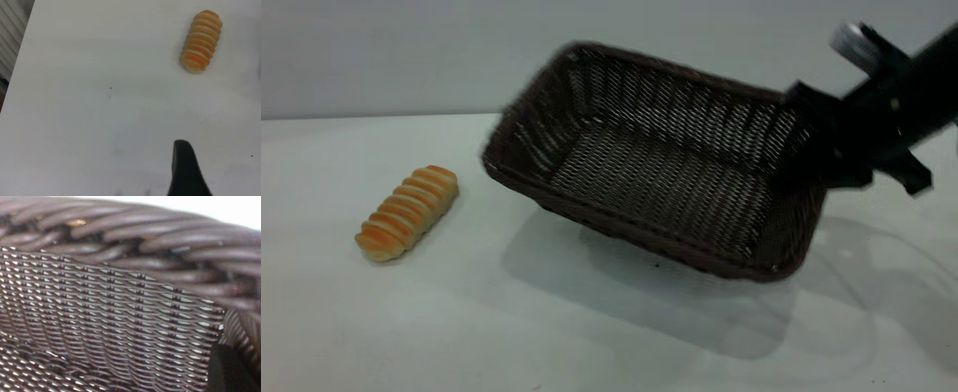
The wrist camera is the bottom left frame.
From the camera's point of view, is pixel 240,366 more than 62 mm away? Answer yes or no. Yes.
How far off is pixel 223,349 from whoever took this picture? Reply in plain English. About 118 mm.
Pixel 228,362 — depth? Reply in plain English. Close to 106 mm.
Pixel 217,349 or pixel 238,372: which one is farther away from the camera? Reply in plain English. My answer is pixel 217,349.
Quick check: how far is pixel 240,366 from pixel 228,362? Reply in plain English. It's about 4 mm.
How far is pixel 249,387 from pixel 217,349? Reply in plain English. It comes to 31 mm.
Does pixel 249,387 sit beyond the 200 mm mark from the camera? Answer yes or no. No.
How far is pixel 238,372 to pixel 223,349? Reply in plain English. It's about 20 mm.
